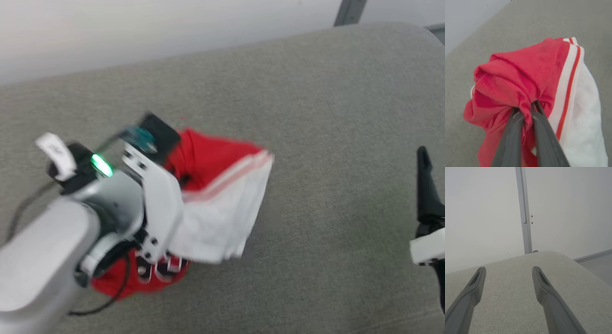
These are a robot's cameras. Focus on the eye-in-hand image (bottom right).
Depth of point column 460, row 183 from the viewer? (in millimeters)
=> 451
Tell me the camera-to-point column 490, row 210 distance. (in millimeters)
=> 549
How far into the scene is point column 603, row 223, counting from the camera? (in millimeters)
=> 982
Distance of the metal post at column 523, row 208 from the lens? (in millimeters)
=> 661
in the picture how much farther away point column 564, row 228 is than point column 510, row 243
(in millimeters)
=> 183
